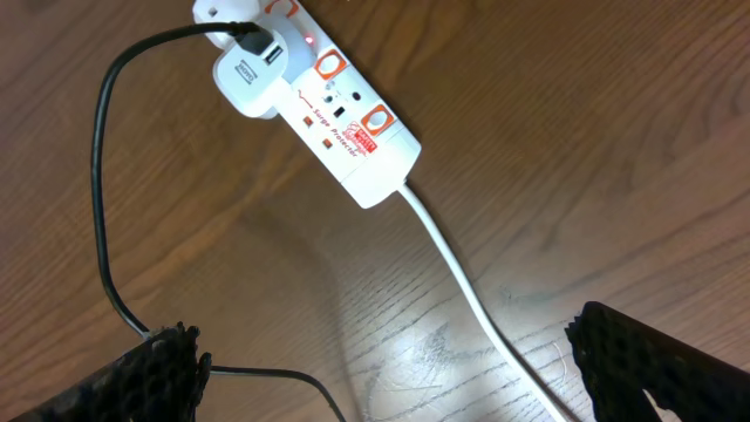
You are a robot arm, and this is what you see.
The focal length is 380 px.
How far are the gripper fingertips from the white adapter @ <300, 81>?
Answer: 9.0 in.
